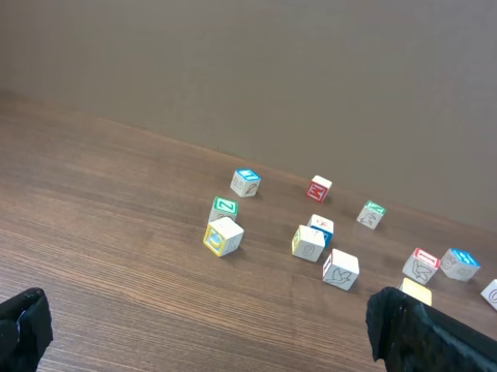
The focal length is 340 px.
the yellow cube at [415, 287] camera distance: 0.37 m
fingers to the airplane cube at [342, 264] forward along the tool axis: 0.23 m
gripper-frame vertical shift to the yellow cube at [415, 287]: down by 0.19 m
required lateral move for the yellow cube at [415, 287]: right
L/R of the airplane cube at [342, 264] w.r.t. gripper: right
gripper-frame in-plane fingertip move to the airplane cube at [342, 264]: right by 0.14 m, down by 0.17 m
